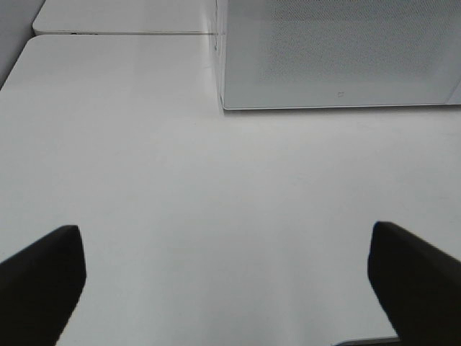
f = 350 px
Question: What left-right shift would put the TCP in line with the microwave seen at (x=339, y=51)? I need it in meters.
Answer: That's 0.148 meters right.

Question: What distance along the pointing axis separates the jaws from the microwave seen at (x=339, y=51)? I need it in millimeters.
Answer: The microwave seen at (x=339, y=51): 377 millimeters.

